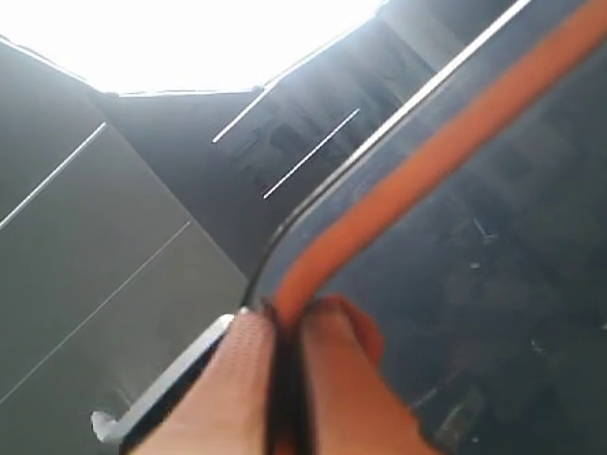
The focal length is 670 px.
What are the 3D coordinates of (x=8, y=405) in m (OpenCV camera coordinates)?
(-0.664, 0.398, 1.555)

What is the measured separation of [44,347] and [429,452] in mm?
1600

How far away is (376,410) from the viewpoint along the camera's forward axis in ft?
0.278

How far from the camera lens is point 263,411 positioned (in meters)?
0.084

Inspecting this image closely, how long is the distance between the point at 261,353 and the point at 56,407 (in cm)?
159.7

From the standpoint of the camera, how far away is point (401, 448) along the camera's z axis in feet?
0.251

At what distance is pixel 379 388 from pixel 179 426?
0.088 ft

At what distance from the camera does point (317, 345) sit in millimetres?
101

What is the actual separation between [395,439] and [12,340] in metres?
1.626

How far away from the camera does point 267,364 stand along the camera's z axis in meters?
0.095

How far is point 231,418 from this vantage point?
3.24 inches

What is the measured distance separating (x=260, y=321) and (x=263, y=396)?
0.075 feet

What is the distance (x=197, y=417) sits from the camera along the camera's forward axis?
0.083 meters

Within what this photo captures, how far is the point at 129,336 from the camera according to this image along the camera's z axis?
1.527 metres

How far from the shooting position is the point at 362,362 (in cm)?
9.8

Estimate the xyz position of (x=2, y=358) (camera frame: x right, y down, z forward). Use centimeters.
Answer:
(-68.1, 29.4, 154.9)

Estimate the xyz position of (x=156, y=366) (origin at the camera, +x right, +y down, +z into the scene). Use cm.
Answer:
(-32.8, 30.9, 152.8)

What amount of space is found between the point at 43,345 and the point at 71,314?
94 millimetres
